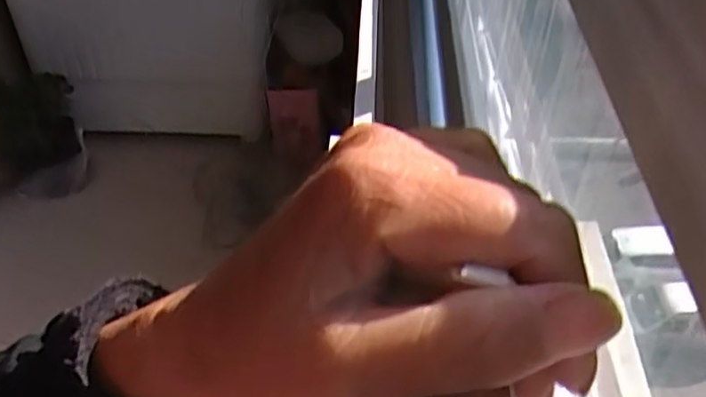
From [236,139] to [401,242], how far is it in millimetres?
1659

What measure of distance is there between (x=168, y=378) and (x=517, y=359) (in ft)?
0.337

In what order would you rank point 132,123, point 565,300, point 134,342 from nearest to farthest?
point 565,300 < point 134,342 < point 132,123

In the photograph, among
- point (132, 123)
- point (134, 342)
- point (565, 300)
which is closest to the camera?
point (565, 300)

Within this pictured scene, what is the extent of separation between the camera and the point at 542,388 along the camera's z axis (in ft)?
0.590

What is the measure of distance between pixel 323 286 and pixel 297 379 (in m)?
0.024

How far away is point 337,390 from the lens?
0.522 feet

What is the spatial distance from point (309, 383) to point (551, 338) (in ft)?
0.179

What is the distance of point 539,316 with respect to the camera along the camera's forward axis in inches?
5.82

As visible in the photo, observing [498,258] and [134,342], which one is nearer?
[498,258]

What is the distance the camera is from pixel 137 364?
8.29 inches

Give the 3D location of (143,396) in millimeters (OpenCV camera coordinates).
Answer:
(-64, 60, 212)

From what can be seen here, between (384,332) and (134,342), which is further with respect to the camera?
(134,342)

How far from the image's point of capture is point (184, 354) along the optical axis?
0.643ft

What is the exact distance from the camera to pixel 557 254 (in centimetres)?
15.5

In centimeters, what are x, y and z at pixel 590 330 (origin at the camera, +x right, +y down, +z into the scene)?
(4.9, 2.8, 14.9)

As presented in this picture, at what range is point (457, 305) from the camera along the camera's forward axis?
0.150 meters

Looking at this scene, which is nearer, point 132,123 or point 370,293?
point 370,293

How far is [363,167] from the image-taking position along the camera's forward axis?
0.161m

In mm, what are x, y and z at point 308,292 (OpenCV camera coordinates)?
(-10, 21, 157)

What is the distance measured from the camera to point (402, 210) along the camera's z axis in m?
0.156

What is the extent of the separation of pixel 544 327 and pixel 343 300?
4.4cm

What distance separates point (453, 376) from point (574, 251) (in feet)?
0.126
